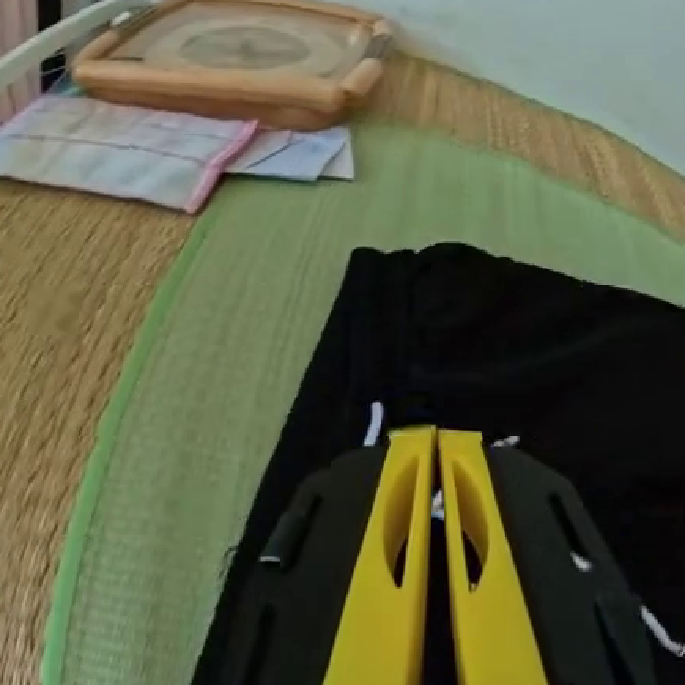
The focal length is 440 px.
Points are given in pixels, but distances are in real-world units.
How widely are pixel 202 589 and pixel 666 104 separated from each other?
3.770ft

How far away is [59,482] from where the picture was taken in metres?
0.280

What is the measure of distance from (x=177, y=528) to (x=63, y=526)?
86 mm

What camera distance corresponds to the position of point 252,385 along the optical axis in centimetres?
34.6

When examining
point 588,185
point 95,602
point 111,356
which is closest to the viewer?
point 95,602

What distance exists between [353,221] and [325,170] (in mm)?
85

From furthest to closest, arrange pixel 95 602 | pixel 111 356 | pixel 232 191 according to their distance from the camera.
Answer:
pixel 232 191 → pixel 111 356 → pixel 95 602

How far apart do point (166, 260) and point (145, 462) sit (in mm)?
197

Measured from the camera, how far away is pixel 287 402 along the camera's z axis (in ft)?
1.117

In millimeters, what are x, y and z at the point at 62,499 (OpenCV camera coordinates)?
(-204, 96, 274)

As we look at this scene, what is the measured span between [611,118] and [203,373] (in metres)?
0.970

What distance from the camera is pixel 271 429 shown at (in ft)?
1.068

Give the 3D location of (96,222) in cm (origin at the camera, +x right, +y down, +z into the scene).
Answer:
(-25.5, -13.2, 43.2)

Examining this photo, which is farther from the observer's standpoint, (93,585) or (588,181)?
(588,181)

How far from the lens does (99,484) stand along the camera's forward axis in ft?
0.926

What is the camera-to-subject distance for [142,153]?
1.554 feet

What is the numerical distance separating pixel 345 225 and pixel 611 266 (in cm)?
36.1

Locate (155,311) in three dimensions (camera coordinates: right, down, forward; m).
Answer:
(-0.161, -0.032, 0.376)

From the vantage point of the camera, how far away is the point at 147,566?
0.829 ft

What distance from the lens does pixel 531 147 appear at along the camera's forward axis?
685 millimetres

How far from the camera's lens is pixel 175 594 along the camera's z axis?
24.5cm

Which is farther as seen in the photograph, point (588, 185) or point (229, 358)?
point (588, 185)

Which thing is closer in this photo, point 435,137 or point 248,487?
point 248,487
